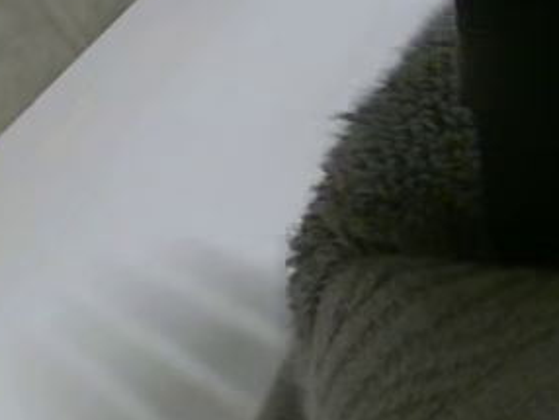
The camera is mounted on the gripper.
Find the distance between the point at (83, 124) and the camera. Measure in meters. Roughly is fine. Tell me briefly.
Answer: Along the camera's viewing axis, the point at (83, 124) is 0.50 meters out.
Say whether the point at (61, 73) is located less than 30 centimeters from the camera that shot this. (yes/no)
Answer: no
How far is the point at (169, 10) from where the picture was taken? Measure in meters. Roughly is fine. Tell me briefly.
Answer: Measured from the camera, the point at (169, 10) is 0.57 meters away.
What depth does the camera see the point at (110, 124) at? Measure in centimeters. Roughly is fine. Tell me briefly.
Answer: Measured from the camera, the point at (110, 124) is 48 centimeters away.
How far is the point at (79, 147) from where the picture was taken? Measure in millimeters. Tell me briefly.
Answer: The camera sees the point at (79, 147) at a depth of 478 millimeters.
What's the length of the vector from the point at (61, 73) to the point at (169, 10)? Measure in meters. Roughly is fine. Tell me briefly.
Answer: The real-world distance between the point at (61, 73) and the point at (169, 10) is approximately 0.11 meters.
